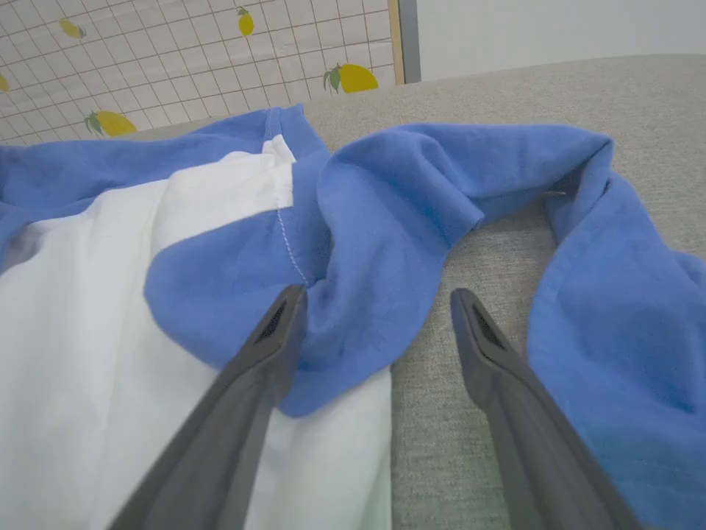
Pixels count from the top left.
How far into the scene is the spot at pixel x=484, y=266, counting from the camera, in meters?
0.150 m
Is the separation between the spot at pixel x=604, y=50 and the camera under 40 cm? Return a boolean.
false
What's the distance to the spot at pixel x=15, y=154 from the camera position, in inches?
9.4 in
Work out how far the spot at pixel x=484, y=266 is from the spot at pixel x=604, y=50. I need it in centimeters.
105.8 cm
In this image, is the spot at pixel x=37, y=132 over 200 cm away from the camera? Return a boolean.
false
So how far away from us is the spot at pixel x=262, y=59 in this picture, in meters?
0.757 m
